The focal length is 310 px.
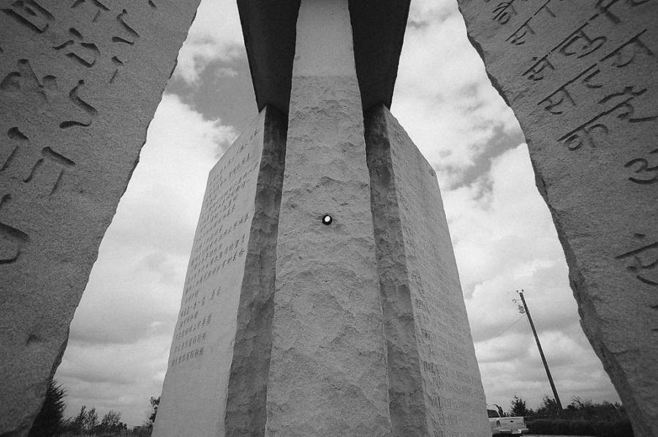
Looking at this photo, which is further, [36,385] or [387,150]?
[387,150]

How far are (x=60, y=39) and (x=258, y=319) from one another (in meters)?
2.51

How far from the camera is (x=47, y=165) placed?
1332 mm

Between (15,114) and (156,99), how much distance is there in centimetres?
66

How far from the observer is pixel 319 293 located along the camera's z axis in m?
2.17

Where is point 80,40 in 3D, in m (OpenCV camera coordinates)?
(-1.32, -0.94, 1.64)

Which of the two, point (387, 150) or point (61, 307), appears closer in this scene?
point (61, 307)

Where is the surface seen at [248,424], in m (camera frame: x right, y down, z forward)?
(-0.68, 1.75, 2.62)

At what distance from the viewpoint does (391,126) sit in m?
4.39

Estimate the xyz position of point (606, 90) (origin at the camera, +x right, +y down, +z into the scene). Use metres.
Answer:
(1.45, -0.67, 1.62)

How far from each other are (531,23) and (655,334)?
79.2 inches

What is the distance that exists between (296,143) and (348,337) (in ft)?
5.48

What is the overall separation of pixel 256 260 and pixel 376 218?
1449 mm

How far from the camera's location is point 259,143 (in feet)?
13.6

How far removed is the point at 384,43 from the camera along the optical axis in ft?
14.4

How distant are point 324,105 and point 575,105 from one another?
193 centimetres

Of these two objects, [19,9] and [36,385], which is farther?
[19,9]

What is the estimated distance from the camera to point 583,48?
5.89 ft

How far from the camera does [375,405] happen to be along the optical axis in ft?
6.11

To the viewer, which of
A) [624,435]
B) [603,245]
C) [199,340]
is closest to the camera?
[603,245]

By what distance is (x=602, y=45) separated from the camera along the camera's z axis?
1.72 meters

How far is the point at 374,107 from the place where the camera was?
187 inches

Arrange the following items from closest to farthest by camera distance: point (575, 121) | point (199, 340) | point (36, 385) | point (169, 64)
point (36, 385)
point (575, 121)
point (169, 64)
point (199, 340)
